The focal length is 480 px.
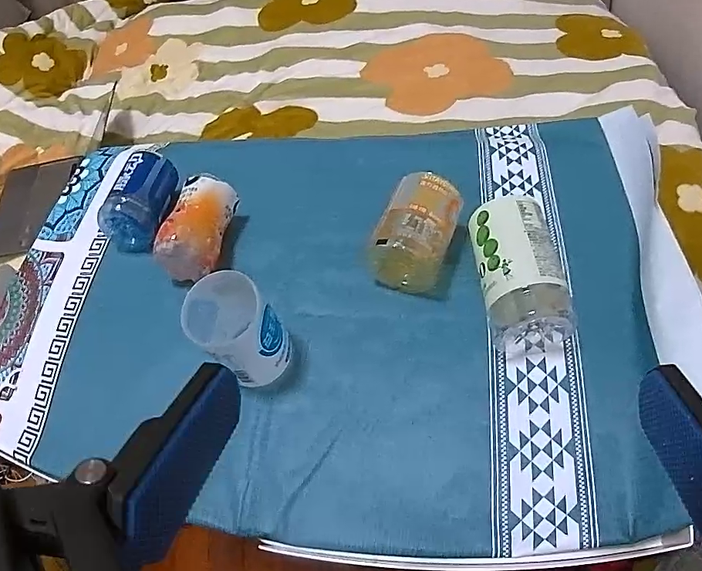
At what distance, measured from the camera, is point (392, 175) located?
45.3 centimetres

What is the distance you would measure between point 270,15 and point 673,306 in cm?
111.5

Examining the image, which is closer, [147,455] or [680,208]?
[147,455]

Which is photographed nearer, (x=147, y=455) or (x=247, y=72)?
(x=147, y=455)

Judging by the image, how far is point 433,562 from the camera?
267mm

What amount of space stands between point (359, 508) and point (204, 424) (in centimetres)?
23.3

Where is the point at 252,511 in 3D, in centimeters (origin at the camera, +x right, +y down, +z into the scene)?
(-7.4, 15.8, 30.3)

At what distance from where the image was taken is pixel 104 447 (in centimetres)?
34.4

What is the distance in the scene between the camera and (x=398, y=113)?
2.570ft

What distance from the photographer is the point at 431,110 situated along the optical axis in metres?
0.77

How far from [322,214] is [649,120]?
35.0 centimetres

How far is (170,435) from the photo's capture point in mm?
86

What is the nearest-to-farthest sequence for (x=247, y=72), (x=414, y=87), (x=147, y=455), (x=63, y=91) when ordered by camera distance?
(x=147, y=455)
(x=414, y=87)
(x=247, y=72)
(x=63, y=91)

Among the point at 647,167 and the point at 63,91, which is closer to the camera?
the point at 647,167

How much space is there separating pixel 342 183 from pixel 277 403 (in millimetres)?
223

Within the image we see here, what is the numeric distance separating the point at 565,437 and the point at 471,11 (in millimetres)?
978

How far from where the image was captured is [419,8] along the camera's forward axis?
954 mm

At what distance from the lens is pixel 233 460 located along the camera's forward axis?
32.6 centimetres

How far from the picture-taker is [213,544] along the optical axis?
0.96 meters

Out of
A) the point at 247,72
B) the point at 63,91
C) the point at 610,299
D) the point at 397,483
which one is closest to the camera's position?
the point at 397,483

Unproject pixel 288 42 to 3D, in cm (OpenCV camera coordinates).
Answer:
(-16.0, -53.8, 96.4)

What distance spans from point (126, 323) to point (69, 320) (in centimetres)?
8.1

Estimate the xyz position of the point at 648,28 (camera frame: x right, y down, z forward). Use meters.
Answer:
(0.772, -0.679, 0.940)
